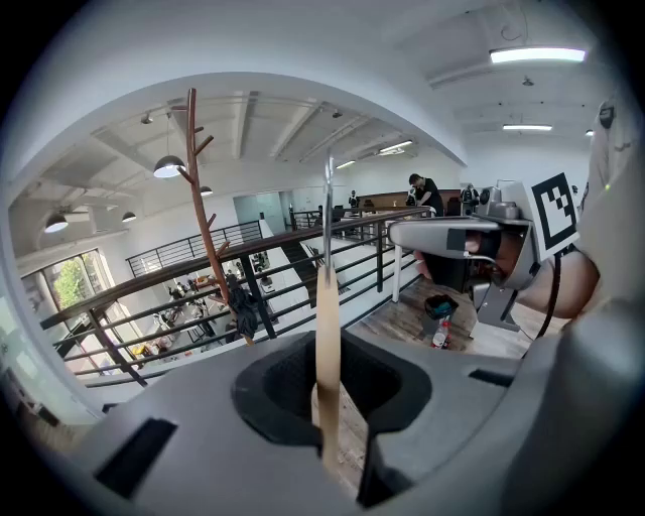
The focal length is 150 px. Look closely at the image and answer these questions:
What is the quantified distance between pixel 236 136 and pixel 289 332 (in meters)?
5.126

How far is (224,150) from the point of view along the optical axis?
155.06 inches

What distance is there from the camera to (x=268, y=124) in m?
3.333

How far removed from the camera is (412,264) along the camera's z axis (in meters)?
2.156

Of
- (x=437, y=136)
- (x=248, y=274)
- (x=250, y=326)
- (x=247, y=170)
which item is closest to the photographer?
(x=250, y=326)

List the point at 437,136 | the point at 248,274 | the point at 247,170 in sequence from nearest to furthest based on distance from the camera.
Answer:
the point at 248,274, the point at 437,136, the point at 247,170

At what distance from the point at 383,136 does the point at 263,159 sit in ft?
14.942

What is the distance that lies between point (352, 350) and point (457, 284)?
0.512ft

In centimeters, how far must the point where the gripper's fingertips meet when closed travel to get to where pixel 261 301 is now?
110.3

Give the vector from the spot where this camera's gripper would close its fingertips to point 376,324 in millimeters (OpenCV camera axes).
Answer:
(540, 653, 1363)

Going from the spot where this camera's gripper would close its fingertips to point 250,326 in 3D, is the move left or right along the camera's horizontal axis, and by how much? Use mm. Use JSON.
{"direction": "left", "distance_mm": 340}

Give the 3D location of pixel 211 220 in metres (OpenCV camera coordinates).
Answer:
(-0.470, -0.152, 0.540)

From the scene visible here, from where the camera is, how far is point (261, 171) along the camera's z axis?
17.470ft

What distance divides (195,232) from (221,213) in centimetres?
124.5

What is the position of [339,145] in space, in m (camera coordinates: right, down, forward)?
(0.562, -4.178, 4.955)

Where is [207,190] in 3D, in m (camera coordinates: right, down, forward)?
(-3.788, -2.136, 3.994)

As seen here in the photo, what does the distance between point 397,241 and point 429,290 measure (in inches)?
86.44

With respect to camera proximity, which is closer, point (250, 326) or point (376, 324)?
point (250, 326)

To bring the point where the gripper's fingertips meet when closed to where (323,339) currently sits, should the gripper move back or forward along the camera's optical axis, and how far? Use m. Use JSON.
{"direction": "back", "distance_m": 0.029}

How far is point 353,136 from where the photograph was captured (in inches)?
171.73

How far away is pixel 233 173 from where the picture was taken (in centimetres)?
480.8

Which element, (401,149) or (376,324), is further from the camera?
(401,149)

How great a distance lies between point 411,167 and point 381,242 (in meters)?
5.305

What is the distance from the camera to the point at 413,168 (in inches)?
188.71

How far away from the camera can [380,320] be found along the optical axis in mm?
1499

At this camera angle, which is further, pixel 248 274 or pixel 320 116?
pixel 320 116

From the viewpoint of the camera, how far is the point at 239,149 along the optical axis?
4.007 metres
